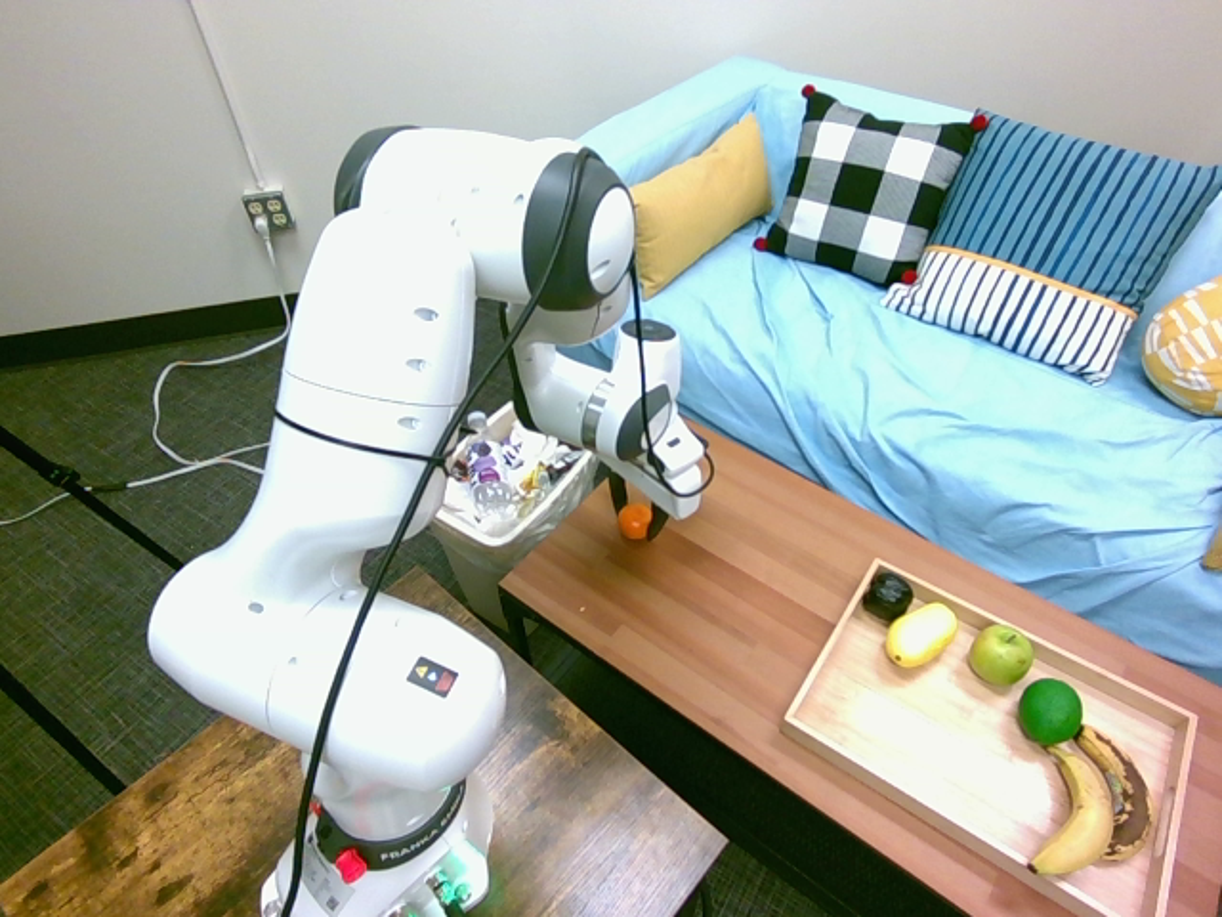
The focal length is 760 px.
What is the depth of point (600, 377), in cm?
89.4
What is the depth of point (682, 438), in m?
1.00
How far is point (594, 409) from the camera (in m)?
0.88
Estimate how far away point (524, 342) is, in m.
0.79
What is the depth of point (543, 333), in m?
0.75
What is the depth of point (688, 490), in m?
1.00
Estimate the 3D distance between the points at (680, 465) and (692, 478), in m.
0.03
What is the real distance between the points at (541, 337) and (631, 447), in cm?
18.6
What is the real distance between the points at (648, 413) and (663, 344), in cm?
9.4
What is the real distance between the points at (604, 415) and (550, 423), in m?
0.07
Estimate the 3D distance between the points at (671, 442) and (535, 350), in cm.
26.5
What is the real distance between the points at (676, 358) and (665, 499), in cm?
20.5
